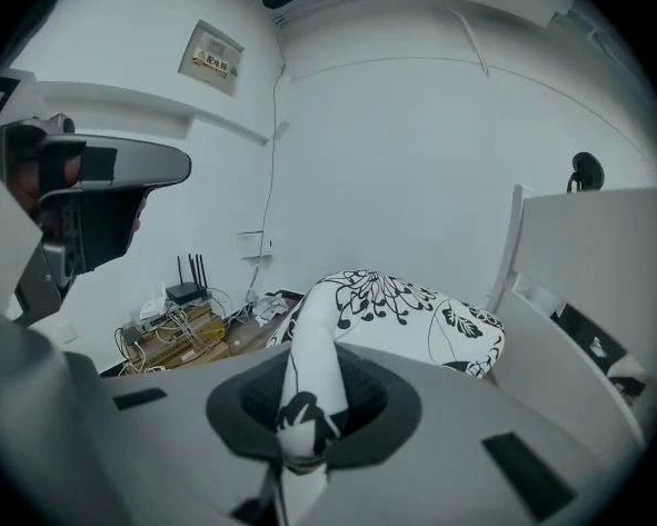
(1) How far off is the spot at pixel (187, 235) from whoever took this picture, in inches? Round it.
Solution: Roughly 29in from the viewpoint.
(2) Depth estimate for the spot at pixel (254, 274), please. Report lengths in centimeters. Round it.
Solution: About 129cm from the camera.
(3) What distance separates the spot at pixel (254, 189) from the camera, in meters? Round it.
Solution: Approximately 1.08m.
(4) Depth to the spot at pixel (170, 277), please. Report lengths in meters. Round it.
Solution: That's 0.69m.
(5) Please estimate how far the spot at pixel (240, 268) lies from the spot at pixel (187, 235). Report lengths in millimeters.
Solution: About 474mm.
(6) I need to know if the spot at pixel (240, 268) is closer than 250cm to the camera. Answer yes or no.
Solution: Yes.
